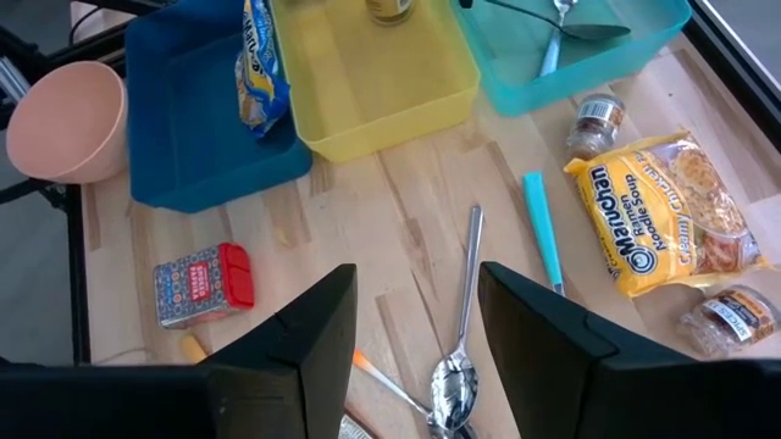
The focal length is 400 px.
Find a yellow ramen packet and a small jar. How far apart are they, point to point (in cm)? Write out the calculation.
Yellow ramen packet: pixel (665, 226), depth ≈ 32.6 cm
Small jar: pixel (596, 116), depth ≈ 36.9 cm
Offset across the image ≈ 10.8 cm
Depth offset = 36.9 - 32.6 = 4.3 cm
Distance = √(offset across the image² + depth offset²) = √(10.8² + 4.3²) = 11.6 cm
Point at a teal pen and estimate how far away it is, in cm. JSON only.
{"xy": [542, 232], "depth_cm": 37.2}
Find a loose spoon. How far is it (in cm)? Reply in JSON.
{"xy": [460, 354], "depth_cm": 35.7}
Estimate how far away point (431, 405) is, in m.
0.353
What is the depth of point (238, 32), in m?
0.535
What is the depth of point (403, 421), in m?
0.355
